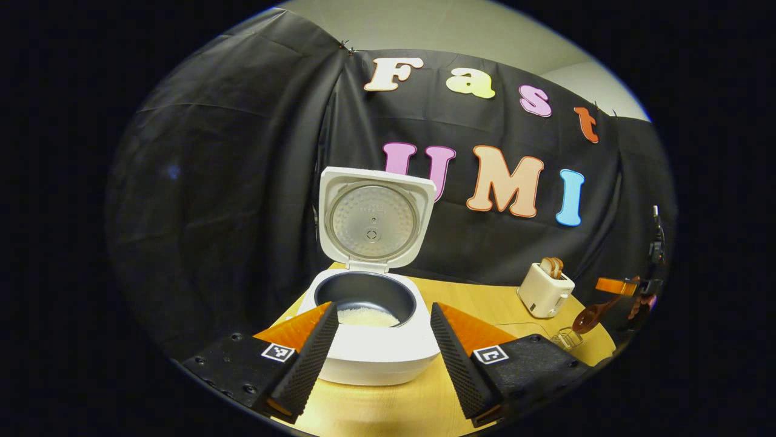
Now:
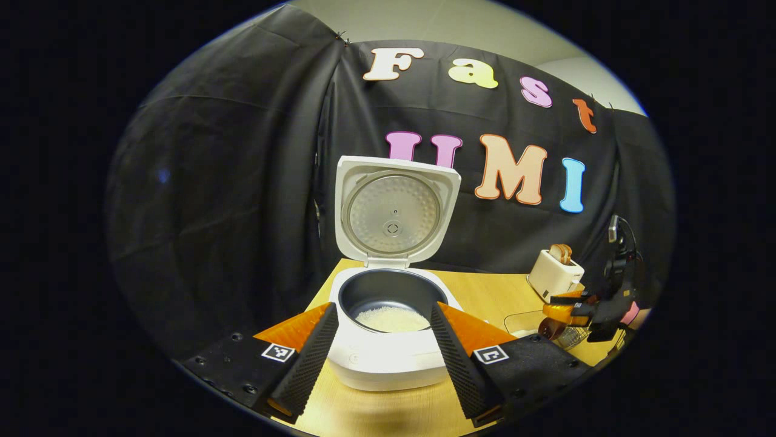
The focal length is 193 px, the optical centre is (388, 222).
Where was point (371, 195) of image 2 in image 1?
[351, 203]
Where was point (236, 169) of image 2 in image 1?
[239, 173]
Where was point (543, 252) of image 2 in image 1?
[534, 265]
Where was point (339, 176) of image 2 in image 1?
[323, 185]
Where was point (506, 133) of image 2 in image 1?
[502, 144]
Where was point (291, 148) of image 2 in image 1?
[293, 155]
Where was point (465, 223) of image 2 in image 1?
[460, 234]
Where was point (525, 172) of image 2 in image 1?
[520, 184]
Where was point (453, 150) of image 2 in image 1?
[447, 161]
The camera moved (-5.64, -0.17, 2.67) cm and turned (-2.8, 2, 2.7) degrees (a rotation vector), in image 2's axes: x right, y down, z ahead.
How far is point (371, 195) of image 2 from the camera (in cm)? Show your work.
Same point in image 1: (351, 203)
Lens distortion: small
Corrected for the turn = (351, 203) rotated by (2.8, -2, -2.7) degrees = (343, 195)
Disparity in x = 343 - 371 = -28 px
Pixels from centre = 343 - 388 = -45 px
Depth = (focal length × move right - pixels from centre × move ahead) / disparity = (193 × (-5.64) - (-45) × 2.67) / (-28) = (-1088.52 - (-120.15)) / (-28) = -968.37 / (-28) = 34.6 cm
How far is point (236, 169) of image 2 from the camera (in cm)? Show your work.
Same point in image 1: (239, 173)
Lens distortion: too large to triangulate
Depth by eye ≈ 39.9 cm
